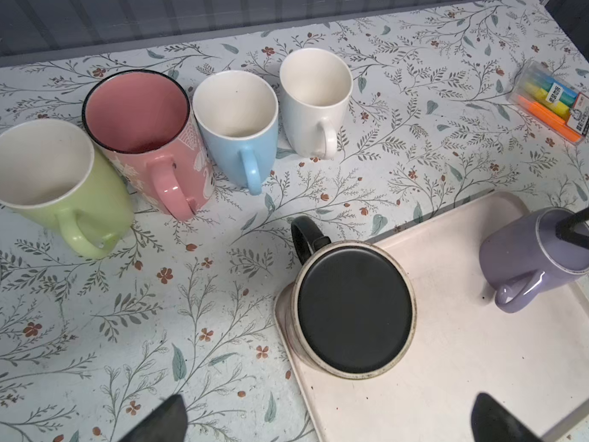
If the lilac mug located at (529, 262) is going to bump into the blue mug located at (235, 104) by moving sideways, it has to move which way in the picture, right or left?
Left.
Suppose a robot drags the highlighter pack located at (549, 99) a little to the right. Relative to the image, is that away from the centre or toward the centre?
Away from the centre.
To make the handle located at (512, 298) bump the blue mug located at (235, 104) by a sideways shove, should the shove go leftward or rightward, as the camera sees it?
Leftward.
To bring the lilac mug located at (529, 262) to the middle of the view, should the image content be dragged left or right?
Left.
If the camera's far clipping plane were pulled steadily inward, which of the highlighter pack located at (549, 99) or the blue mug located at (235, 104) would get clipped first?
The highlighter pack.
